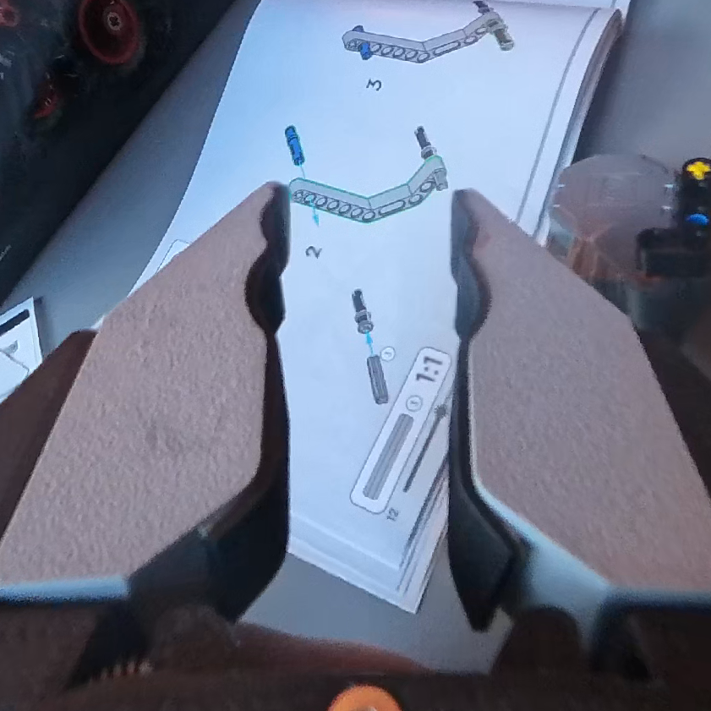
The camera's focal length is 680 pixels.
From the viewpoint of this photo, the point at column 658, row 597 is 6.6 cm away.
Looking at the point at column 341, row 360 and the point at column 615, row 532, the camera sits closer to the point at column 615, row 532.
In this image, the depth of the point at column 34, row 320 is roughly 24.5 cm.
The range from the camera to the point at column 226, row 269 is 10.5 cm.
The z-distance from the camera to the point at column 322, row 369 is 20.2 cm.
